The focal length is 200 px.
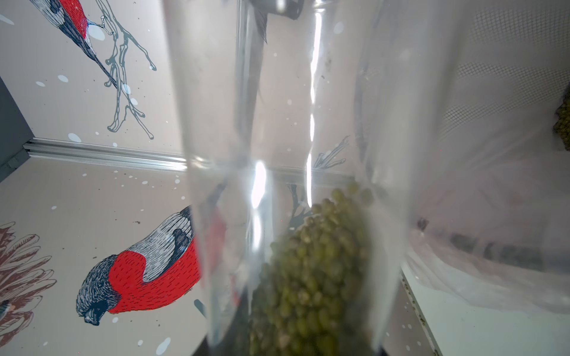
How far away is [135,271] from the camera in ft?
1.35

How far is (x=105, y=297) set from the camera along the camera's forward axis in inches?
14.74

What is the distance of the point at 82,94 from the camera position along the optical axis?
1.602ft

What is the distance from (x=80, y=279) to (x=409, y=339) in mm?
678

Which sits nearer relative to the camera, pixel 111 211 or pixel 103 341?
pixel 103 341

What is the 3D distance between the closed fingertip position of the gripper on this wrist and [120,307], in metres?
0.45

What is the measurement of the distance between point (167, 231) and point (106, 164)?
0.928 feet

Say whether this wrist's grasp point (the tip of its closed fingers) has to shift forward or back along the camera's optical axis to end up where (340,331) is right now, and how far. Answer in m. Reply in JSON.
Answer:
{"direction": "back", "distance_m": 0.031}

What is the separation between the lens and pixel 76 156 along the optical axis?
549mm

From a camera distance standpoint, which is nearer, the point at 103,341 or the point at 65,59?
the point at 103,341

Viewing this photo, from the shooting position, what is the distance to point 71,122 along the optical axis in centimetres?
52.4

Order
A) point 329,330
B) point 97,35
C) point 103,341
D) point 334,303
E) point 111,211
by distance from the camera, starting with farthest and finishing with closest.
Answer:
point 111,211 > point 97,35 > point 103,341 > point 334,303 > point 329,330

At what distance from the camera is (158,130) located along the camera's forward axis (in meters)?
0.56

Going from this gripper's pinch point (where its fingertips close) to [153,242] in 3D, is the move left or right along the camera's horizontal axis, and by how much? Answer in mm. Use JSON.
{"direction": "left", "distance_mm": 300}

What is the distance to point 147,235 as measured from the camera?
46.7 cm

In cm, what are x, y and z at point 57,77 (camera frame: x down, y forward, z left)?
(-20.9, 46.2, 52.5)

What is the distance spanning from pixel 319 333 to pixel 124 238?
54.5cm

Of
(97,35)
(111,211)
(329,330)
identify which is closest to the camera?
(329,330)

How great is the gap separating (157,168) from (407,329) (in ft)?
2.45

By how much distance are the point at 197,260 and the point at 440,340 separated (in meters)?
0.50

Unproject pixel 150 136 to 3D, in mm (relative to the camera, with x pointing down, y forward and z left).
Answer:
(-99, 569, 378)

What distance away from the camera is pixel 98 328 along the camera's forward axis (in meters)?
0.34

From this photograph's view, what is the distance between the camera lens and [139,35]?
0.43 metres

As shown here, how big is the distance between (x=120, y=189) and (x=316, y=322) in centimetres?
64.4

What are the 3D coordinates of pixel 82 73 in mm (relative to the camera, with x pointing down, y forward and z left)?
(-218, 461, 466)

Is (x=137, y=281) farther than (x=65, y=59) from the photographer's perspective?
No

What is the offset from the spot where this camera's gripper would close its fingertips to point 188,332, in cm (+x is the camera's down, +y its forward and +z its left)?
(22.1, 27.1, 17.6)
